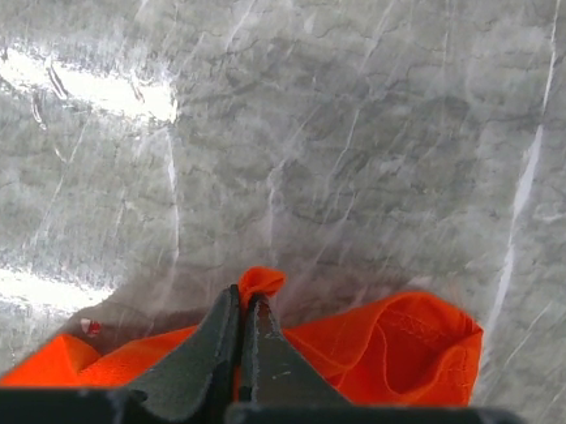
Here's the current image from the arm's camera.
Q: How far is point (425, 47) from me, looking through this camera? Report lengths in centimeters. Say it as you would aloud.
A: Seventeen centimetres.
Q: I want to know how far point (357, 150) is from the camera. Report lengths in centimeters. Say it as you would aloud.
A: Eighteen centimetres.
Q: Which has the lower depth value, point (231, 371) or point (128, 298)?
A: Point (231, 371).
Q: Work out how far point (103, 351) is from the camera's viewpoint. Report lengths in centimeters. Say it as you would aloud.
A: Eighteen centimetres.
